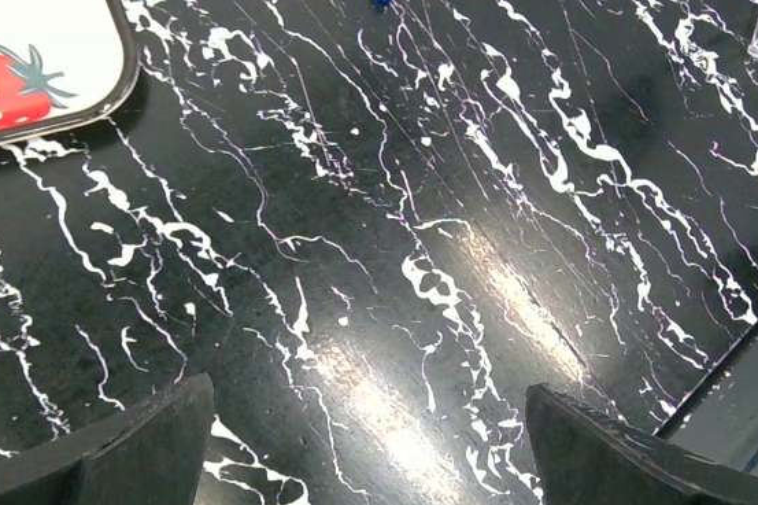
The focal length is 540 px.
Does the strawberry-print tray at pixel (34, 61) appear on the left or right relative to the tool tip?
Left.
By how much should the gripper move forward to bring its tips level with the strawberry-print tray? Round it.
23 centimeters.
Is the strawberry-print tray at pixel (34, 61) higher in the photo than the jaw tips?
Yes.
